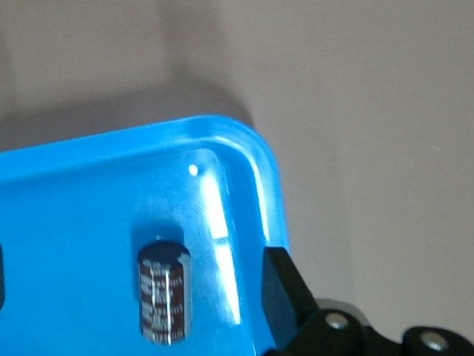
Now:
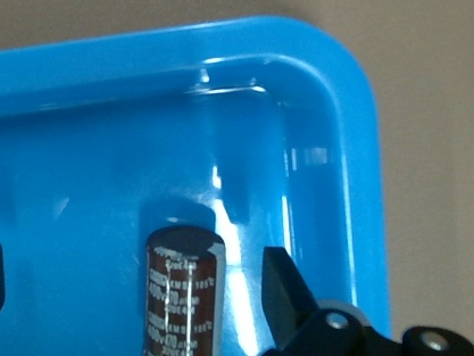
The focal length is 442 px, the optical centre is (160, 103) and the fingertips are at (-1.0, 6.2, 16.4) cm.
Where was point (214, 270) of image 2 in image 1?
[182, 273]
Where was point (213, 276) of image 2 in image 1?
[181, 277]
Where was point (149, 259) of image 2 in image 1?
[139, 267]
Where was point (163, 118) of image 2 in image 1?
[142, 172]
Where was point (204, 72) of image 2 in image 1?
[167, 148]
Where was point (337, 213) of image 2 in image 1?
[259, 234]
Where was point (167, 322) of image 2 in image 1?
[154, 307]
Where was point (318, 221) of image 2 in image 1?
[249, 236]
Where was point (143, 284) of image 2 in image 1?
[137, 281]
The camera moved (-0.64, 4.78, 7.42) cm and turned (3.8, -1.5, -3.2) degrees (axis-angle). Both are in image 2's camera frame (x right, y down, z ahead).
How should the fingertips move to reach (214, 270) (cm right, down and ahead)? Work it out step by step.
Same point in image 1: (182, 273)
Lens distortion: small
With the camera's turn undone = (182, 273) rotated by (-3.8, 1.5, 3.2) degrees = (184, 309)
Shift in y = 309 - 270 = 39 px
Pixels from centre = 309 - 103 = 206 px
Depth = (focal length × move down - pixels from centre × move ahead) / shift = (442 × 4.78 - 206 × 7.42) / 39 = (2112.76 - 1528.52) / 39 = 584.24 / 39 = 15.0 cm
Right of the camera = (x - centre x) × depth / focal length = (214 - 160) × 15.0 / 442 = 1.8 cm
Down from the camera = (y - centre y) × depth / focal length = (270 - 103) × 15.0 / 442 = 5.7 cm
From the fingertips = (right, down, depth) - fingertips = (1.8, 5.7, 15.0) - (-1.0, 6.2, 16.4) = (2.8, -0.5, -1.4) cm
Would the fingertips close on that exact spot? maybe
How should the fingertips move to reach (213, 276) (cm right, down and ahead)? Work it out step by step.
Same point in image 1: (181, 277)
Lens distortion: small
With the camera's turn undone = (181, 277) rotated by (-3.8, 1.5, 3.2) degrees = (183, 313)
Shift in y = 313 - 276 = 37 px
Pixels from centre = 313 - 103 = 210 px
Depth = (focal length × move down - pixels from centre × move ahead) / shift = (442 × 4.78 - 210 × 7.42) / 37 = (2112.76 - 1558.2) / 37 = 554.56 / 37 = 15.0 cm
Right of the camera = (x - centre x) × depth / focal length = (213 - 160) × 15.0 / 442 = 1.8 cm
Down from the camera = (y - centre y) × depth / focal length = (276 - 103) × 15.0 / 442 = 5.9 cm
From the fingertips = (right, down, depth) - fingertips = (1.8, 5.9, 15.0) - (-1.0, 6.2, 16.4) = (2.8, -0.3, -1.4) cm
Would the fingertips close on that exact spot? maybe
